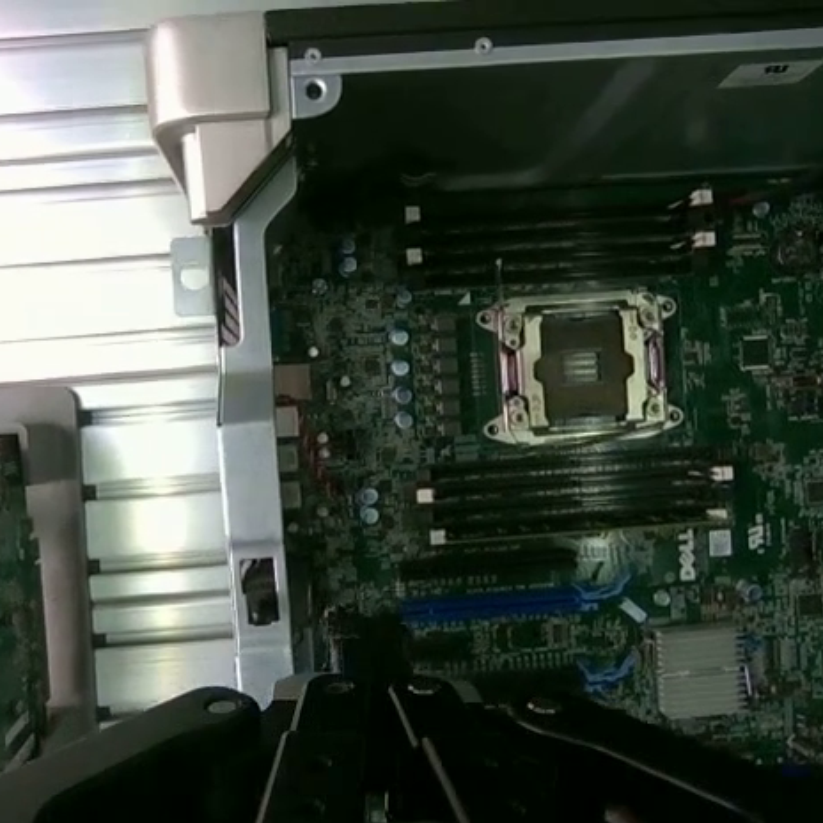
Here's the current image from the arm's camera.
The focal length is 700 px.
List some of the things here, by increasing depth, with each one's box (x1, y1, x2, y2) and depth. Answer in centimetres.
silver heatsink: [656, 624, 745, 720]; 34.8 cm
silver CPU socket: [477, 291, 683, 445]; 35.0 cm

